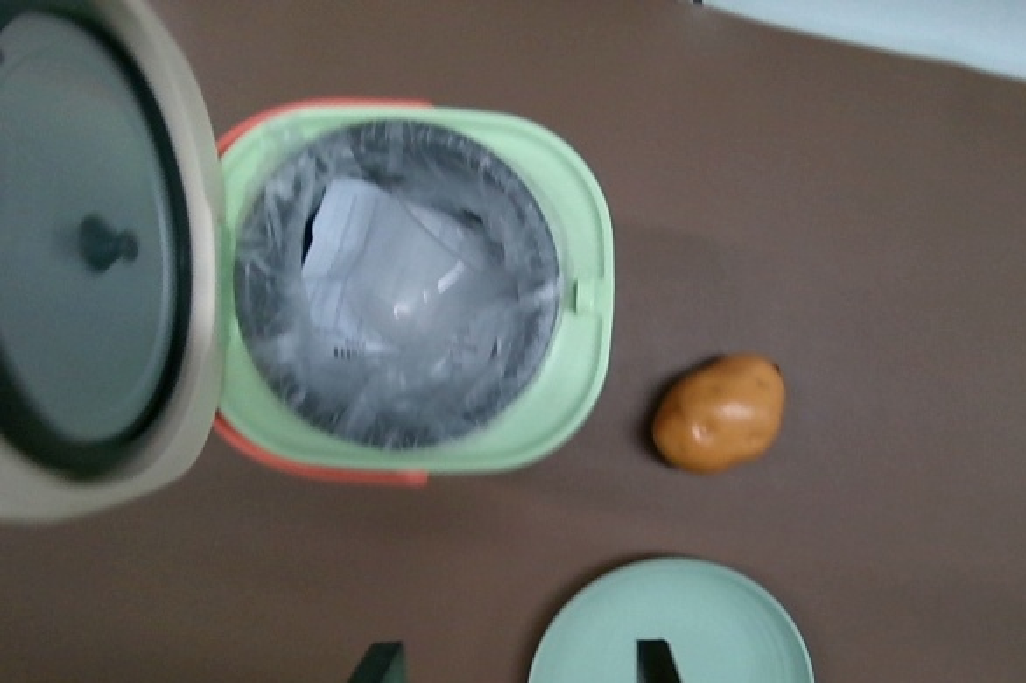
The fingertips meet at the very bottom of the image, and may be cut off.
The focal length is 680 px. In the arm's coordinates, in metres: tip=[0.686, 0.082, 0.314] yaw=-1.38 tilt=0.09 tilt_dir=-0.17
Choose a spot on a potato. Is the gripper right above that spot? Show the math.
Potato: at (718, 419)
Spot straight below the gripper: (543, 475)
Gap right in the picture ≈ 0.112 m
Gap up in the picture ≈ 0.040 m
Picture right, in the arm's axes = (cos(yaw), sin(yaw)) = (cos(-1.38), sin(-1.38)) = (0.190, -0.982)
Picture up, in the arm's axes = (-sin(yaw), cos(yaw)) = (0.982, 0.190)
Move = gap right * picture right + gap up * picture up = 0.112 * (0.190, -0.982) + 0.040 * (0.982, 0.190) = (0.061, -0.102) m
Target = tip + move = (0.686, 0.082) + (0.061, -0.102) = (0.747, -0.020) m
Length of the move = sqrt(0.061^2 + (-0.102)^2) = 0.119 m
Lined up (within 0.02 m)? 0.119 >= 0.02, so no
